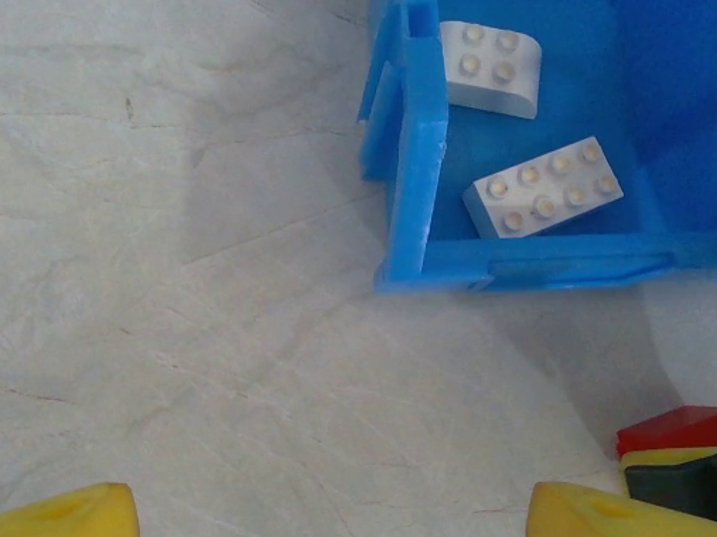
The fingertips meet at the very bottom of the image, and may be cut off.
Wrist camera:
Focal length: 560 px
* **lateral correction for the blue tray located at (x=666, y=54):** Right.
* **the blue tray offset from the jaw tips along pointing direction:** 208 millimetres.
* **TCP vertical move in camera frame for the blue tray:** Up.
